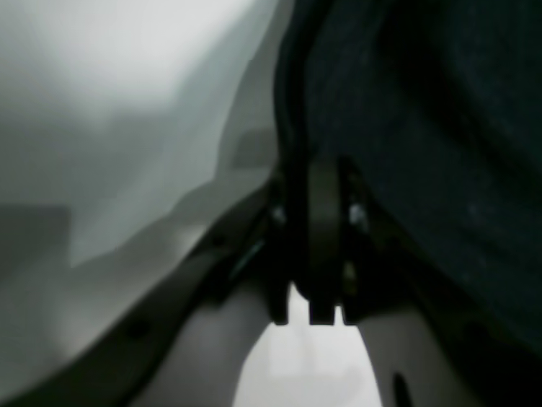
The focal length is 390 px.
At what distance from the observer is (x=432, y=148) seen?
0.131 metres

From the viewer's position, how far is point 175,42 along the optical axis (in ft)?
0.442

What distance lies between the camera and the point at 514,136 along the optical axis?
129 millimetres

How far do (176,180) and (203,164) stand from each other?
0.42 inches

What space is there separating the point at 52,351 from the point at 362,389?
0.111 metres

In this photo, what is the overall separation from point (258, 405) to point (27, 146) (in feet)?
0.394

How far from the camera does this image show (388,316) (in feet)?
0.255

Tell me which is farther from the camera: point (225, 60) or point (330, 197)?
point (225, 60)

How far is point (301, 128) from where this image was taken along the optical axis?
0.129 m

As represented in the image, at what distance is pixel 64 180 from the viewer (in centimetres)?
13.8

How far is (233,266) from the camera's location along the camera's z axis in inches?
3.10

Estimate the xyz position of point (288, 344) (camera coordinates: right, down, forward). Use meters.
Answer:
(0.007, 0.051, 0.145)

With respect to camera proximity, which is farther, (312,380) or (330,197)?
(312,380)

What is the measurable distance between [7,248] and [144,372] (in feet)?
0.356

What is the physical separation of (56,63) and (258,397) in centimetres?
13.5

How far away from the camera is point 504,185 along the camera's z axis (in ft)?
0.436

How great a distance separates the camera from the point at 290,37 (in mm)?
128

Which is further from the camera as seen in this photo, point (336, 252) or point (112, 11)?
point (112, 11)

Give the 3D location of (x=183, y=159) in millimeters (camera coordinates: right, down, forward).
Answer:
(-30, -15, 138)

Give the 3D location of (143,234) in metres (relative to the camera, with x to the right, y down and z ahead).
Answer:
(-0.043, 0.011, 0.140)
